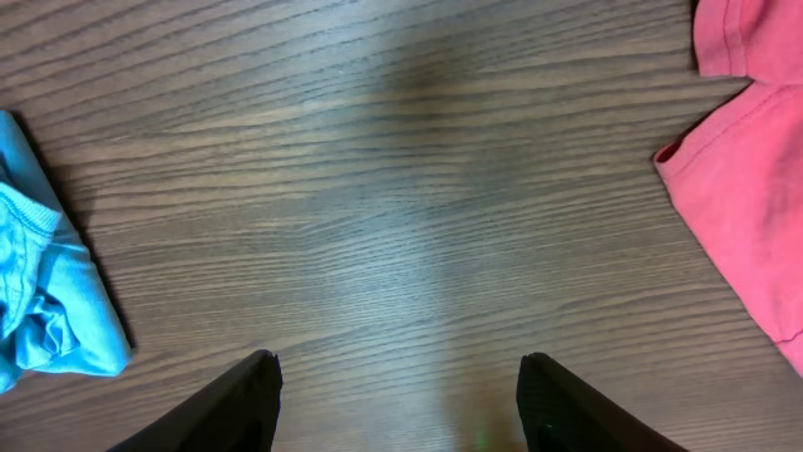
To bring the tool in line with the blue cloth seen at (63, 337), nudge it left.
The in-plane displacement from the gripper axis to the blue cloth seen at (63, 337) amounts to 22.7 centimetres to the left and 11.1 centimetres down.
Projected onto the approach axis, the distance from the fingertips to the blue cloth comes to 14.3 centimetres.
